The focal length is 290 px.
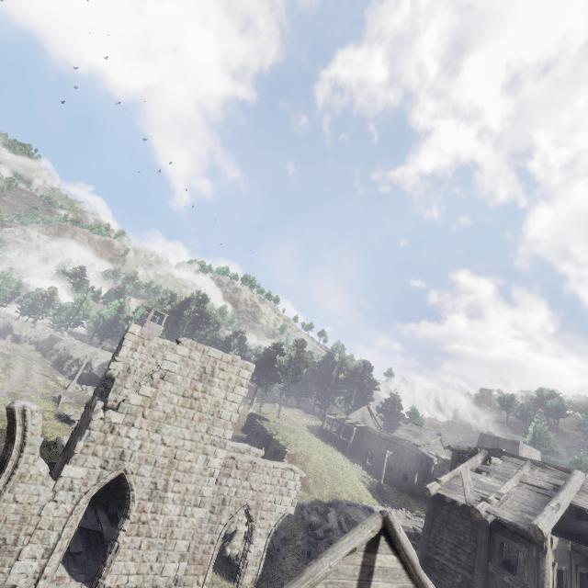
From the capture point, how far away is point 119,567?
11.4m

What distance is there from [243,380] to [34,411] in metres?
8.22

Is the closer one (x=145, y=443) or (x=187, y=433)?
(x=145, y=443)

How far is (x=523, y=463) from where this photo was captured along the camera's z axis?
56.1ft

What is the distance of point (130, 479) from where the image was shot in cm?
1191

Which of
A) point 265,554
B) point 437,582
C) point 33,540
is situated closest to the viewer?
point 33,540

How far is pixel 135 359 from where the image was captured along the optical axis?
57.3ft

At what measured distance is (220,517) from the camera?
14711 mm

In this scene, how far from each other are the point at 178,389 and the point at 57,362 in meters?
48.7

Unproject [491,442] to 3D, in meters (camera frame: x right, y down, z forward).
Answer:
(23.19, 17.46, 34.59)

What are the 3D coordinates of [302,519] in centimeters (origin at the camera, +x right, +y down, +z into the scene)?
(64, 1642, 2141)

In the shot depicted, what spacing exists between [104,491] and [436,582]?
57.3ft

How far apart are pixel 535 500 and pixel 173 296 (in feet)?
208

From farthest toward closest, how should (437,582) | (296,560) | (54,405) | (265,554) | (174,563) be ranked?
(54,405) → (296,560) → (265,554) → (437,582) → (174,563)

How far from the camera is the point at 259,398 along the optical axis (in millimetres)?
79500

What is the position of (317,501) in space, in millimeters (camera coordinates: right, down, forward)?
(2012, 17793, 25250)

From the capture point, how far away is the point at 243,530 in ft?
59.5

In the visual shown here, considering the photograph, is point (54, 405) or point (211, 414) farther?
point (54, 405)

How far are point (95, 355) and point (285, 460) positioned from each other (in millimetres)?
34818

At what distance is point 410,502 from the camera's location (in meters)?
34.8

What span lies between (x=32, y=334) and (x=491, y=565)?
259 ft

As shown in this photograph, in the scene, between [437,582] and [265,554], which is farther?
[265,554]

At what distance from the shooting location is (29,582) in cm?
677
